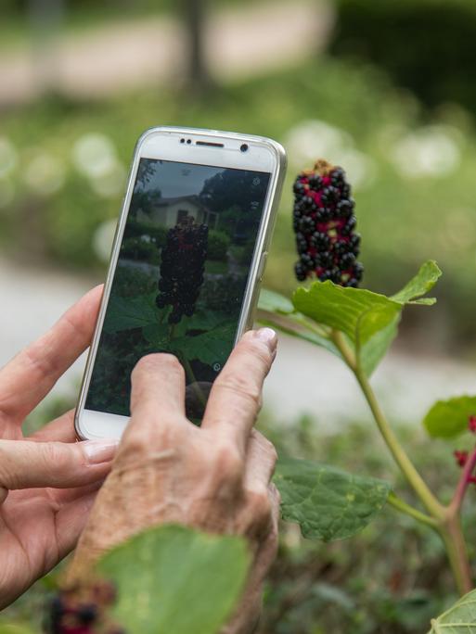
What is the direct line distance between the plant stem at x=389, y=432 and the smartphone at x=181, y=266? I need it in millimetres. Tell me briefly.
Roughly 115 millimetres in a straight line.
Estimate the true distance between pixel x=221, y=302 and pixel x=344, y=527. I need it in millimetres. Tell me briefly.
Around 110 millimetres.
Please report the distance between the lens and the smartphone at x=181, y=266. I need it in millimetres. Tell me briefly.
Approximately 633 millimetres.
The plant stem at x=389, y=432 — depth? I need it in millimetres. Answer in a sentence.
It's about 620 millimetres away.
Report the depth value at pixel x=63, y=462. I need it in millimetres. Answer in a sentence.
Its depth is about 595 millimetres.
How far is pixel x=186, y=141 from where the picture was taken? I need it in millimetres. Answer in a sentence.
It's 660 millimetres away.
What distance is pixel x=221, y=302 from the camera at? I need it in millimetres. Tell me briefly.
Maybe 628 millimetres.
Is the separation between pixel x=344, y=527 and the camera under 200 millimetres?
no
